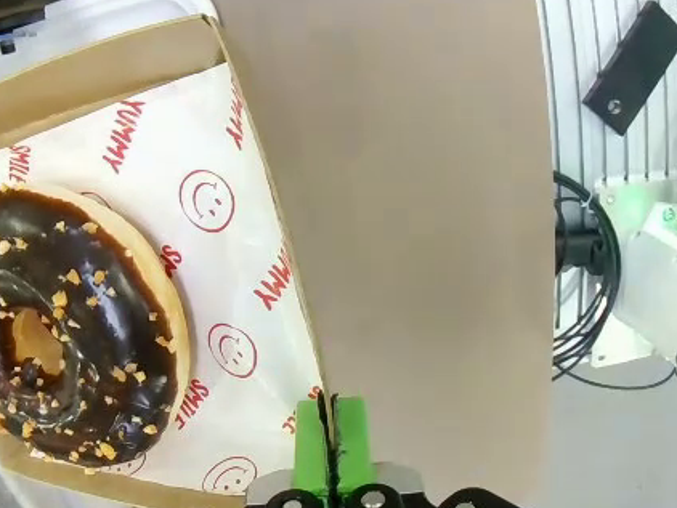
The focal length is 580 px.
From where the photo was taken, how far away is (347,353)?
20.43 inches

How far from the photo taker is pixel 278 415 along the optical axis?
0.17 meters

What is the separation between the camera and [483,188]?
1.537 ft

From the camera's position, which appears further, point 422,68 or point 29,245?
point 422,68

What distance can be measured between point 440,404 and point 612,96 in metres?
0.37

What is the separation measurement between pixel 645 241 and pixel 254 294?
0.58 m

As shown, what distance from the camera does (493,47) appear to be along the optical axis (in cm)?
42.5

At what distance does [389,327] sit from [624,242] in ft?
1.04

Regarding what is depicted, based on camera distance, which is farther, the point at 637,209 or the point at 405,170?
the point at 637,209

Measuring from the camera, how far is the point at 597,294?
0.63 metres

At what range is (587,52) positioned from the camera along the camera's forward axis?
0.57 metres

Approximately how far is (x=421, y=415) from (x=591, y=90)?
15.16 inches

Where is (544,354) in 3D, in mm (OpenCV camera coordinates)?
(200, 95, 533)

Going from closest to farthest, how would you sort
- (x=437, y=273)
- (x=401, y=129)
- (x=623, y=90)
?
1. (x=401, y=129)
2. (x=437, y=273)
3. (x=623, y=90)

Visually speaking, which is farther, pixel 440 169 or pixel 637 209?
pixel 637 209

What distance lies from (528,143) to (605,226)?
21.6 centimetres

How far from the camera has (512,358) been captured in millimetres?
532

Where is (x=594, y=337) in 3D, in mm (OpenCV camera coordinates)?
(307, 97, 646)

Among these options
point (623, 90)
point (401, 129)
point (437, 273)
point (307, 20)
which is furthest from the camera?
point (623, 90)

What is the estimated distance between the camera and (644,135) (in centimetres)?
59.7

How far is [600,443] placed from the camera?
1711 mm

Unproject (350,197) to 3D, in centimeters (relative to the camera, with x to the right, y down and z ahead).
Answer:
(1.0, -4.5, 46.6)

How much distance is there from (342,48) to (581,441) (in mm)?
1677
